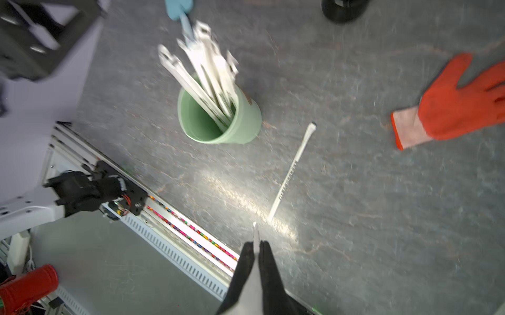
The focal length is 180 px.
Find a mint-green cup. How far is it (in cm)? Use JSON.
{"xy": [200, 128], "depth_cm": 32.8}
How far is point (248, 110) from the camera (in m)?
0.31
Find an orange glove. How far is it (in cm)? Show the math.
Position in the image: (455, 110)
Edges: (443, 70), (458, 136)
Size in pixels = √((458 − 443)² + (136 − 70)²) = 68 px
Physical size ≈ 11.3 cm
Distance = focal length × physical size ÷ size in pixels = 180 × 11.3 ÷ 68 = 29.9 cm
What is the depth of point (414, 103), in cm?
33.7
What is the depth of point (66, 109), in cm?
57.9
